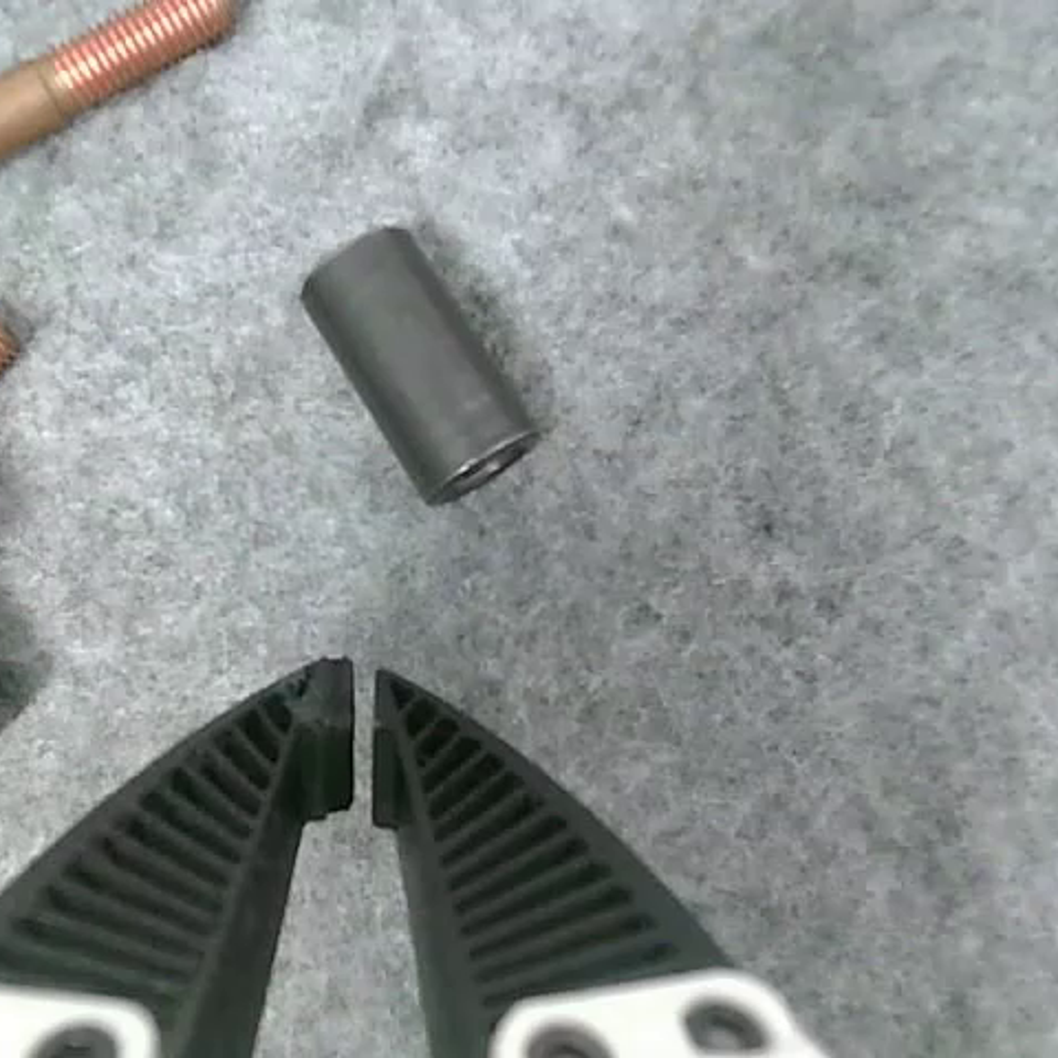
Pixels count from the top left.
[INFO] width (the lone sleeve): 1.7 cm
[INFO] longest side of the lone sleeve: 3.7 cm
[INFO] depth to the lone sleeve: 12.8 cm
